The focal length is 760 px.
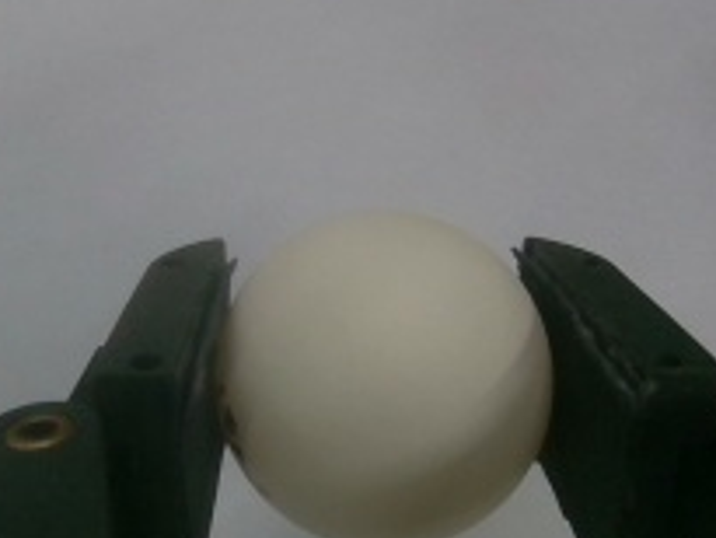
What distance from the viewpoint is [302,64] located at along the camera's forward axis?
0.251 m

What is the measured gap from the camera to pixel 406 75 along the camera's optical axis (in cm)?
26.2

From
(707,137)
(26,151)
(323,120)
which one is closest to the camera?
(26,151)

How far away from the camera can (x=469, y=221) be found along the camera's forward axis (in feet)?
0.776

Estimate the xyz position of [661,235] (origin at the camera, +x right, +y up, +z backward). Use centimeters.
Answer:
(9.8, 1.1, -25.5)

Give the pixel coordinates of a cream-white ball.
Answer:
(382, 375)

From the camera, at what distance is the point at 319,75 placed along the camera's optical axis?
0.823ft

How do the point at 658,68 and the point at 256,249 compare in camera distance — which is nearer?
the point at 256,249

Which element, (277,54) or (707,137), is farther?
(707,137)

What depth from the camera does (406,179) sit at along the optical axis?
0.238 m

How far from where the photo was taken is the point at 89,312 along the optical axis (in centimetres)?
18.6

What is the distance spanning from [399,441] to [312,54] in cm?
20.0

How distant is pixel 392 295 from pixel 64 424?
0.106 feet

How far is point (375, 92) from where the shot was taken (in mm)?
254

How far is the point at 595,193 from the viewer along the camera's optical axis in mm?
257

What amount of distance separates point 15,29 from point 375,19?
0.123 meters

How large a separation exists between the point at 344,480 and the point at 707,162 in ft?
0.805

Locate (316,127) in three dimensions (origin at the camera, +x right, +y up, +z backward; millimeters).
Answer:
(-14, 45, -239)
